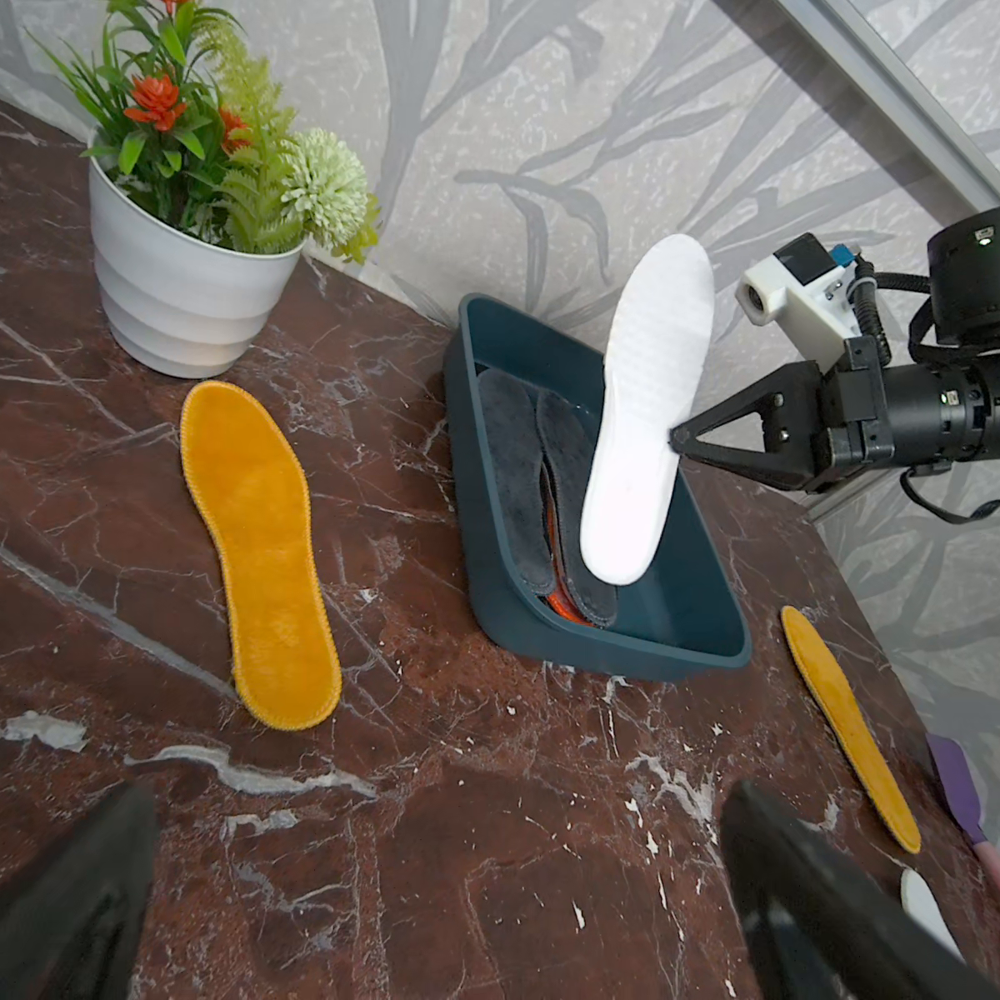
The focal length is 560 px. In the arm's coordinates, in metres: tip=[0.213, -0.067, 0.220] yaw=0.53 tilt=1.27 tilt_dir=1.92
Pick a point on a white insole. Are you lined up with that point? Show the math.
White insole: at (660, 335)
Spot straight below the gripper: (179, 957)
Gap right in the picture ≈ 0.172 m
Gap up in the picture ≈ 0.295 m
Picture right, in the arm's axes = (cos(yaw), sin(yaw)) = (cos(0.53), sin(0.53)) = (0.863, 0.506)
Picture up, in the arm's axes = (-sin(yaw), cos(yaw)) = (-0.506, 0.863)
Move = gap right × picture right + gap up × picture up = 0.172 × (0.863, 0.506) + 0.295 × (-0.506, 0.863) = (-0.001, 0.342) m
Goal = tip + move = (0.213, -0.067) + (-0.001, 0.342) = (0.212, 0.275) m
Length of the move = √((-0.001)² + 0.342²) = 0.342 m
Lined up (within 0.02 m)? 0.342 ≥ 0.02, so no
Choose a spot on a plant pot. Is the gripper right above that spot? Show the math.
Plant pot: at (188, 297)
Spot straight below the gripper: (179, 957)
Gap right in the picture ≈ -0.099 m
Gap up in the picture ≈ 0.285 m
Picture right, in the arm's axes = (cos(yaw), sin(yaw)) = (cos(0.53), sin(0.53)) = (0.863, 0.506)
Picture up, in the arm's axes = (-sin(yaw), cos(yaw)) = (-0.506, 0.863)
Move = gap right × picture right + gap up × picture up = -0.099 × (0.863, 0.506) + 0.285 × (-0.506, 0.863) = (-0.230, 0.196) m
Goal = tip + move = (0.213, -0.067) + (-0.230, 0.196) = (-0.017, 0.129) m
Length of the move = √((-0.230)² + 0.196²) = 0.302 m
Lined up (within 0.02 m)? 0.302 ≥ 0.02, so no
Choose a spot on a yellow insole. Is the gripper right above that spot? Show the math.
Yellow insole: at (243, 473)
Spot straight below the gripper: (179, 957)
Gap right in the picture ≈ -0.035 m (measured in the arm's xy plane; from this camera angle, the point appears right of the landing spot)
Gap up in the picture ≈ 0.239 m
Picture right, in the arm's axes = (cos(yaw), sin(yaw)) = (cos(0.53), sin(0.53)) = (0.863, 0.506)
Picture up, in the arm's axes = (-sin(yaw), cos(yaw)) = (-0.506, 0.863)
Move = gap right × picture right + gap up × picture up = -0.035 × (0.863, 0.506) + 0.239 × (-0.506, 0.863) = (-0.151, 0.189) m
Goal = tip + move = (0.213, -0.067) + (-0.151, 0.189) = (0.062, 0.122) m
Length of the move = √((-0.151)² + 0.189²) = 0.242 m
Lined up (within 0.02 m)? 0.242 ≥ 0.02, so no
